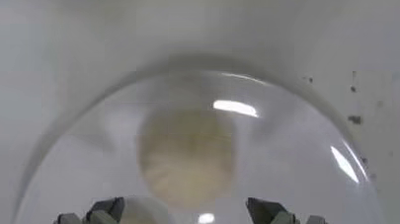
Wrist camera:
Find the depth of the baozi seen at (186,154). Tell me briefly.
The depth of the baozi seen at (186,154) is 26.9 cm.
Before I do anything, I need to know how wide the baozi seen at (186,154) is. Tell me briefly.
The real-world width of the baozi seen at (186,154) is close to 8.2 cm.
